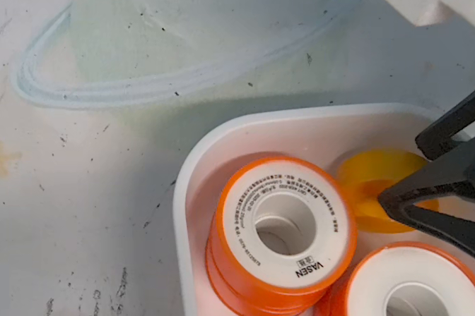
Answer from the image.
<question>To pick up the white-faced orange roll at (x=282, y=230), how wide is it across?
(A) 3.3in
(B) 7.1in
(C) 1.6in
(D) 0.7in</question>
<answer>A</answer>
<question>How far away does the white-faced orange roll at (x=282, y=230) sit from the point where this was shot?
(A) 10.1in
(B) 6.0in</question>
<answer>A</answer>
